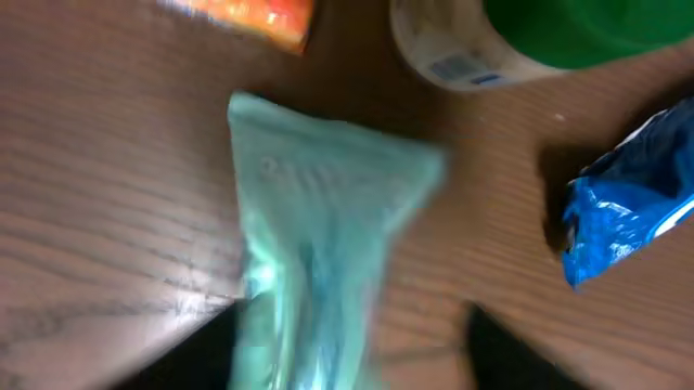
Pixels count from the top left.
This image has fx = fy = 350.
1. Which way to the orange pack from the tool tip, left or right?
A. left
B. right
A. left
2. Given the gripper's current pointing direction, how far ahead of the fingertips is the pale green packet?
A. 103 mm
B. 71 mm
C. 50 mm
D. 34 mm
B. 71 mm
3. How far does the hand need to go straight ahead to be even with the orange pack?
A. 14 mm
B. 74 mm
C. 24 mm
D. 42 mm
B. 74 mm
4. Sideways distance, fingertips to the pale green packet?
left by 5 mm
